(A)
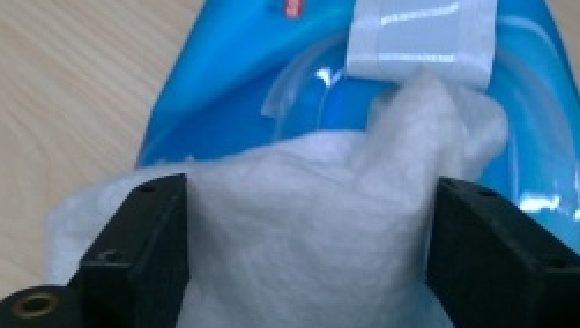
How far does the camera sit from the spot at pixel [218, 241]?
Approximately 9.2 centimetres
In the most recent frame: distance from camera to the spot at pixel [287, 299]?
Approximately 8.8 centimetres
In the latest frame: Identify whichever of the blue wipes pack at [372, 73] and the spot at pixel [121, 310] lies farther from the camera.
The blue wipes pack at [372, 73]
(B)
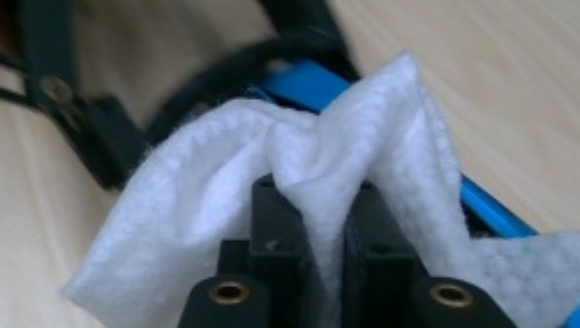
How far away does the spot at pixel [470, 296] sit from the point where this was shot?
Approximately 6.7 centimetres
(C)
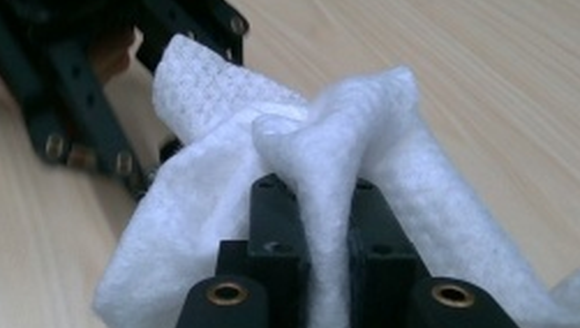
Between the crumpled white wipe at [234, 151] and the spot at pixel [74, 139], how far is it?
Approximately 9.3 centimetres
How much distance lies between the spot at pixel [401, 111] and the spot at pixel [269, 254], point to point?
Approximately 4.7 centimetres
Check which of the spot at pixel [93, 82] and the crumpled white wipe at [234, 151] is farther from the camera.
The spot at pixel [93, 82]
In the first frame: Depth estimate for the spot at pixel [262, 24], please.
Approximately 15.2 centimetres
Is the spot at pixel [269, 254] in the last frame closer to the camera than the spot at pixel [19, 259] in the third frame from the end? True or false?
True
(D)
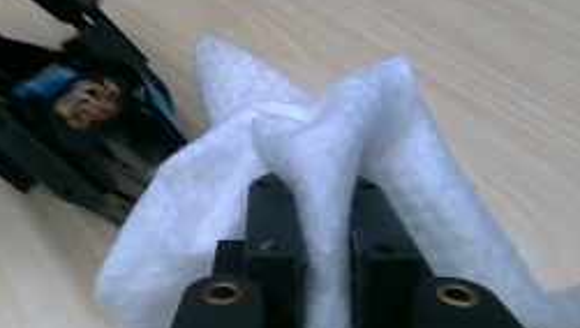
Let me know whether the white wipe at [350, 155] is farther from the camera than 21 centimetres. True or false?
False
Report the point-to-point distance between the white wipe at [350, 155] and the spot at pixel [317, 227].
Approximately 1.5 centimetres
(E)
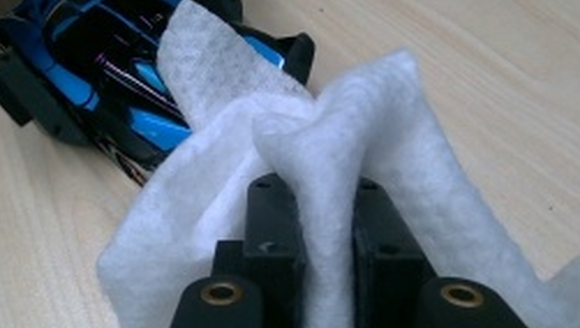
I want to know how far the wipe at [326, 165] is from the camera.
Approximately 8.5 centimetres
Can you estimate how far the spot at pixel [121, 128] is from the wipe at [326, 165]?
Approximately 10.3 centimetres
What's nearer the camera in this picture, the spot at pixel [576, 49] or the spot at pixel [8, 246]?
The spot at pixel [8, 246]
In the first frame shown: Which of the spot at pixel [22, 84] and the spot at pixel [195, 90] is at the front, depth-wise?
The spot at pixel [195, 90]
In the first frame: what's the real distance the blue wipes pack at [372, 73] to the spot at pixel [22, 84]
Approximately 14.2 centimetres
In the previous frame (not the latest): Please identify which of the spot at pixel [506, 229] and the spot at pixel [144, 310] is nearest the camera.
The spot at pixel [144, 310]
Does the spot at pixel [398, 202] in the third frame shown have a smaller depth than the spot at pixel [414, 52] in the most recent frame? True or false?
True
